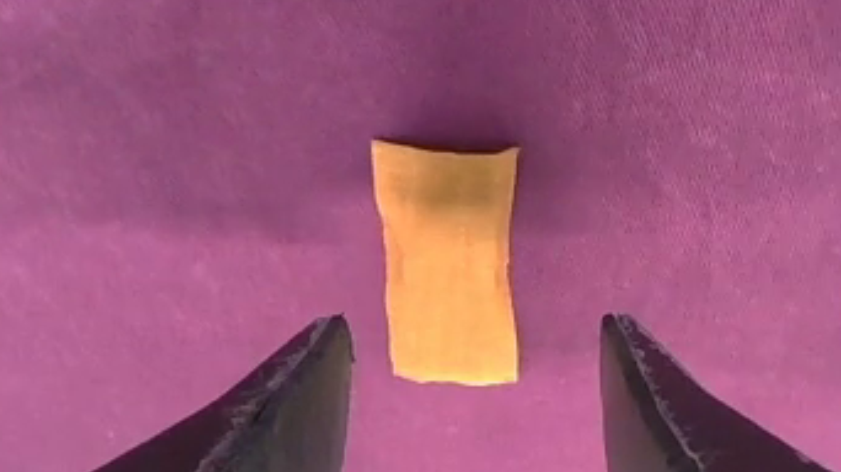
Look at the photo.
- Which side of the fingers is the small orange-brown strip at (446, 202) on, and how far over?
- Left 0.5 cm
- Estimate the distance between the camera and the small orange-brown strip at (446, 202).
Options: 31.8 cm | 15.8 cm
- 15.8 cm
